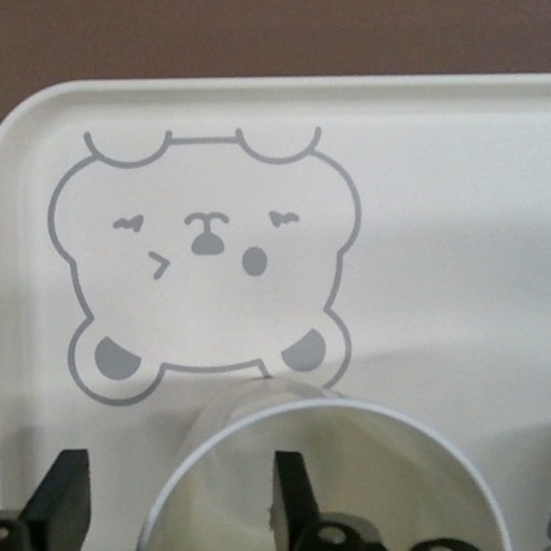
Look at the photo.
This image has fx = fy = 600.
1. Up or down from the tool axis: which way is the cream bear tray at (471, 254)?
In the gripper's frame, pointing straight at the cream bear tray at (471, 254) requires the gripper to move up.
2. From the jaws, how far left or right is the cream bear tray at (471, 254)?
Centering the tool tip on the cream bear tray at (471, 254) calls for a sideways translation of 9.7 cm to the right.
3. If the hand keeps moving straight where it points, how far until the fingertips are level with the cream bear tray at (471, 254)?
Measured along the approach axis, the fingertips are short of the cream bear tray at (471, 254) by 4.6 cm.
